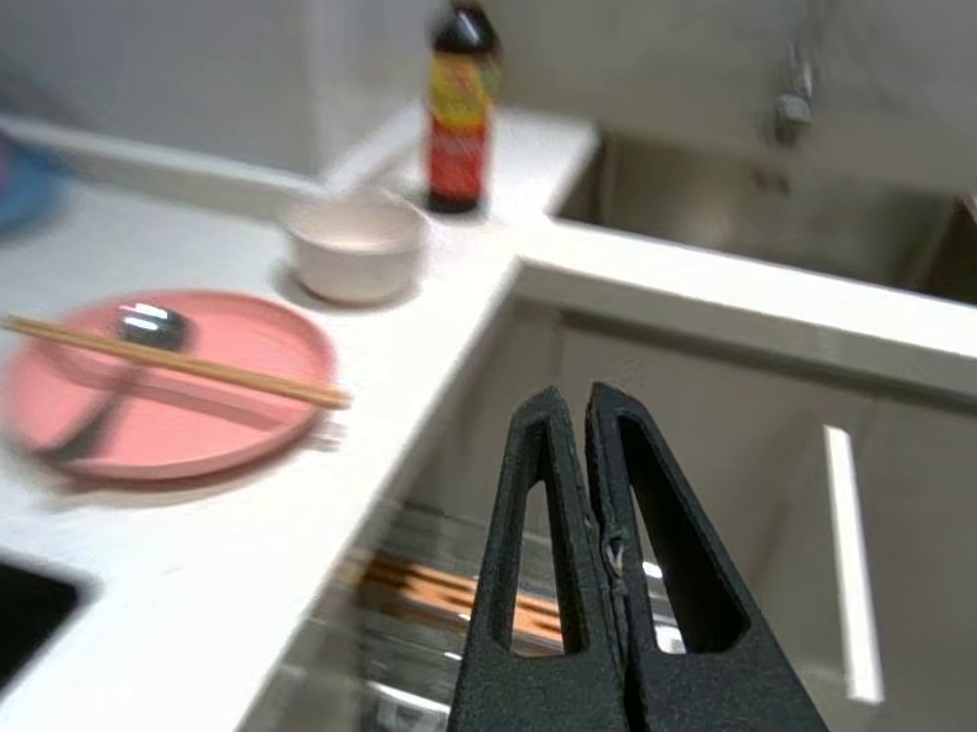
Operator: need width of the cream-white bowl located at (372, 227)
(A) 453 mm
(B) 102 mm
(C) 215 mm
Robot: (B) 102 mm
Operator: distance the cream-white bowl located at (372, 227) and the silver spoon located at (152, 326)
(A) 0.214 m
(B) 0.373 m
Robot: (A) 0.214 m
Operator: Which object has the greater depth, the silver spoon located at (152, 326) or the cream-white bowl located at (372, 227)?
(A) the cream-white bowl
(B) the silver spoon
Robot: (A) the cream-white bowl
